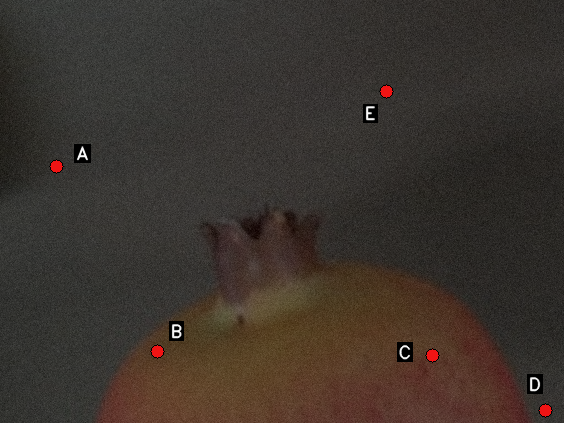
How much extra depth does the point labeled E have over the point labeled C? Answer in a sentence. Subtracting the depth of the point labeled C from that of the point labeled E gives 13.4 cm.
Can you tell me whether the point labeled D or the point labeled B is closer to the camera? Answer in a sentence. In the depth comparison of the point labeled D and the point labeled B, the closer one is the point labeled B.
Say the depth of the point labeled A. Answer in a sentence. The z-distance from the camera to the point labeled A is 27.3 cm.
